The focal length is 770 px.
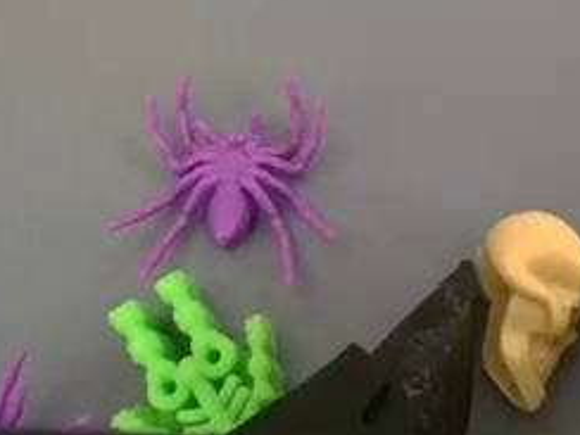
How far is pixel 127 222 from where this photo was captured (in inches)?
4.52

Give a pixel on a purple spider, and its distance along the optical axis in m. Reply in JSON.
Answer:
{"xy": [229, 179], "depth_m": 0.112}

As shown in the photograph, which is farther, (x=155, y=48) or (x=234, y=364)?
(x=155, y=48)

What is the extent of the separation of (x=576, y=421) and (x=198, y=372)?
0.159ft

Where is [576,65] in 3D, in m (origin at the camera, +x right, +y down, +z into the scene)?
(0.045, -0.024, 0.114)

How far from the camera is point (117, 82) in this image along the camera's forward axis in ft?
0.404

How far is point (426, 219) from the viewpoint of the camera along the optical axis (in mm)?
110

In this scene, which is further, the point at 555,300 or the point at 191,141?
the point at 191,141

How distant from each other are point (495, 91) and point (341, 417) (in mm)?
69

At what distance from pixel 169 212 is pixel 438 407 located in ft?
0.193

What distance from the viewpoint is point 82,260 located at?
115 millimetres

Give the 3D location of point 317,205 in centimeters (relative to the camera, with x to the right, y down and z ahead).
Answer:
(0.4, -0.2, 11.3)

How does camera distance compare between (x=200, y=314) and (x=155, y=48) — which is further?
(x=155, y=48)

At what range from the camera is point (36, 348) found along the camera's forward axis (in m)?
0.112

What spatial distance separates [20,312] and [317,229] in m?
0.041

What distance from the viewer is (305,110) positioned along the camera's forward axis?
0.118 meters

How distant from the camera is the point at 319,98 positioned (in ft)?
0.387

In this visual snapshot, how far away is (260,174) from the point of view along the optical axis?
11.2 cm
